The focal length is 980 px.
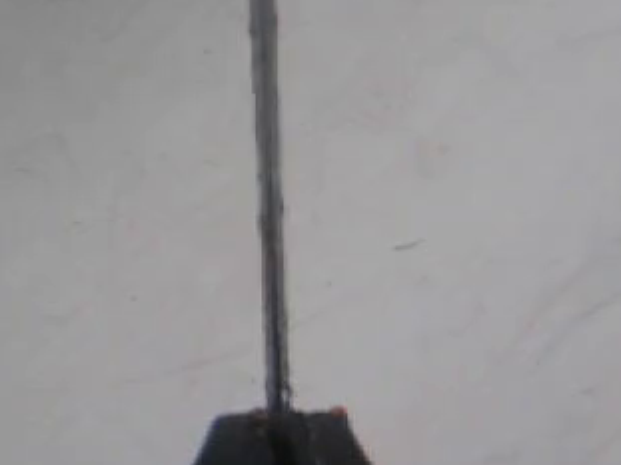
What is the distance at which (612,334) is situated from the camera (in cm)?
19.4

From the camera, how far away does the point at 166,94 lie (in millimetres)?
194

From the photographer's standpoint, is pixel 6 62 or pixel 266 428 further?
pixel 6 62

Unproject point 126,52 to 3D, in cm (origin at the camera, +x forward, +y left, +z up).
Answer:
(19.4, 3.7, 3.6)

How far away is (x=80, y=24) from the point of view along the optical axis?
0.193m

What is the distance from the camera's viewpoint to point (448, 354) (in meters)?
0.197

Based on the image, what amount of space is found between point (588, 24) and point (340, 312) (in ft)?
0.236

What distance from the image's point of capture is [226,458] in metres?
0.103

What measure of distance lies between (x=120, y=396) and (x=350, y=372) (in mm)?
48

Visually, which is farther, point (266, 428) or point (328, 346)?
point (328, 346)

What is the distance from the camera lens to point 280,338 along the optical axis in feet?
0.654

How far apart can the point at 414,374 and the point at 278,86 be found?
63 mm

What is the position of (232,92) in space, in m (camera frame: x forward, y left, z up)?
(0.193, 0.015, 0.028)

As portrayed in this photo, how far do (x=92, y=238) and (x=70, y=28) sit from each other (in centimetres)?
4.2

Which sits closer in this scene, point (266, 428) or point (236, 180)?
point (266, 428)

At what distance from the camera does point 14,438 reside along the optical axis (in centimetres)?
20.6

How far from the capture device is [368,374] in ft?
0.651

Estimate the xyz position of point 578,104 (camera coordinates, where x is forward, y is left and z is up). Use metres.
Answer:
(0.188, -0.050, 0.024)

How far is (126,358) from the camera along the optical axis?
202mm

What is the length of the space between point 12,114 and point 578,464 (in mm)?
133

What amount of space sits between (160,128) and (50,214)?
2.9 cm
